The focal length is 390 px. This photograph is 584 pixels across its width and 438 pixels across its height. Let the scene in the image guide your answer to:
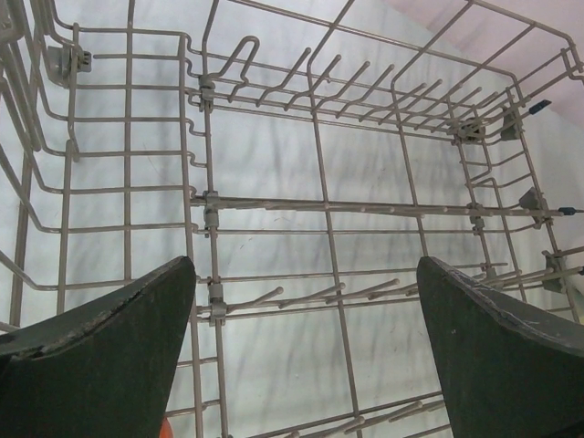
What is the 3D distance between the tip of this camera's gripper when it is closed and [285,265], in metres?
0.223

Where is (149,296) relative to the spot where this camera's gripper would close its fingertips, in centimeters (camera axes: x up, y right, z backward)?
(-0.3, -4.3, 4.0)

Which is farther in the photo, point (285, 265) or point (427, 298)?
point (285, 265)

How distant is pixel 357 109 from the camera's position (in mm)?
479

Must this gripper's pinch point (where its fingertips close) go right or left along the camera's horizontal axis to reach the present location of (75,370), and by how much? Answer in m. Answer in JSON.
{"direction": "left", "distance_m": 0.045}

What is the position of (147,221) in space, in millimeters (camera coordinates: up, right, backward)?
(-2, -121, -335)

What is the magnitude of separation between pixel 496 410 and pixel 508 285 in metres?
0.447

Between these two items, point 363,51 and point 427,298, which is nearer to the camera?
point 427,298

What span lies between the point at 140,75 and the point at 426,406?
0.421 meters

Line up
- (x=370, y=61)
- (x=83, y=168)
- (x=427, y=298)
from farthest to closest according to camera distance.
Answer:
1. (x=370, y=61)
2. (x=83, y=168)
3. (x=427, y=298)

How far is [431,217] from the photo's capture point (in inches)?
18.41

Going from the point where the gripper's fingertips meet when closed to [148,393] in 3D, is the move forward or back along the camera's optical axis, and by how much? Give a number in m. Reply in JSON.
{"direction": "back", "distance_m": 0.041}

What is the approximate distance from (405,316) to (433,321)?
298mm

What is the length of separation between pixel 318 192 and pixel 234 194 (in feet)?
0.306

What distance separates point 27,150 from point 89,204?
0.093 m

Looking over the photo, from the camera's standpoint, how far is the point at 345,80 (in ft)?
1.591

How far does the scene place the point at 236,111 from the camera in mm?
402

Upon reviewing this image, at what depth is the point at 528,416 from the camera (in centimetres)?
7.2

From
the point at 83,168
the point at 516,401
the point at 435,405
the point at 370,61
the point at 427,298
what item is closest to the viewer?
the point at 516,401

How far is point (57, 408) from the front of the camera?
71mm

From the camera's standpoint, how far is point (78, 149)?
1.093 feet

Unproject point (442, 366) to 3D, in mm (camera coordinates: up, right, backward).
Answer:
(-46, 47, -121)

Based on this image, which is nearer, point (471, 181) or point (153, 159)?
point (153, 159)

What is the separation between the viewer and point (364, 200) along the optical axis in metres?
0.435

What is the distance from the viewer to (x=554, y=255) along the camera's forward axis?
1.371ft

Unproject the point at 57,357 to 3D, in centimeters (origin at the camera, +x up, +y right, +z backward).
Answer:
(-2.4, -4.2, -7.1)

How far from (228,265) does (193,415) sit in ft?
0.397
